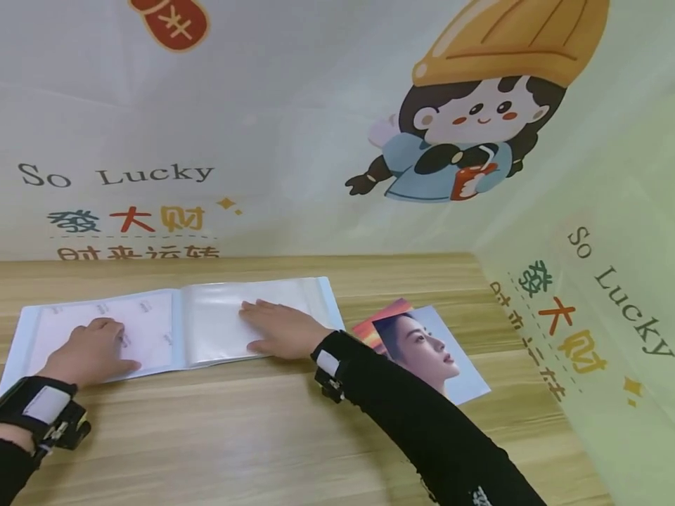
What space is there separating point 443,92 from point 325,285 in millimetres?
382

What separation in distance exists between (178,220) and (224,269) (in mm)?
132

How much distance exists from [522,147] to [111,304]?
2.202 feet

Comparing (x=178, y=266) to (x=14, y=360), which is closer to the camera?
(x=14, y=360)

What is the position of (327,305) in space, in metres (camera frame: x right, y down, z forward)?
(-0.018, 0.099, 0.621)

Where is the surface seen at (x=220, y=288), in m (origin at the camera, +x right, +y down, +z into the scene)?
(-0.190, 0.064, 0.584)

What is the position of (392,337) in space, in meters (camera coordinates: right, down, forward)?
(0.090, 0.157, 0.611)

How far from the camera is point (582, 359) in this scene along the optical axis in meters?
0.536

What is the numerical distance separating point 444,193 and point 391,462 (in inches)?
17.56

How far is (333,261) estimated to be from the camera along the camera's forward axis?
70.1 centimetres

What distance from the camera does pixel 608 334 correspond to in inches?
19.72

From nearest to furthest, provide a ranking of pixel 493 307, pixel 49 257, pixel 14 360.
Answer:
pixel 14 360 → pixel 49 257 → pixel 493 307

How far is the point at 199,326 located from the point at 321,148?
0.335m

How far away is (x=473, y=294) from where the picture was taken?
711 mm

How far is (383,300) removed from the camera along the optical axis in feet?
2.150

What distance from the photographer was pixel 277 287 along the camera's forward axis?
61.7cm

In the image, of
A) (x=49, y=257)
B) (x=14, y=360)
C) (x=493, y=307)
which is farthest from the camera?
(x=493, y=307)

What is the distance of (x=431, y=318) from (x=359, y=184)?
0.990 feet

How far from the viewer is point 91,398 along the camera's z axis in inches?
18.41

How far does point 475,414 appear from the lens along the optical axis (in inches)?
21.78

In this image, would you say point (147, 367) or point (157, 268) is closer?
point (147, 367)

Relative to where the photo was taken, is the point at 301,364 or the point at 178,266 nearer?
the point at 301,364

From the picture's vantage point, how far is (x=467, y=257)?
0.780 metres
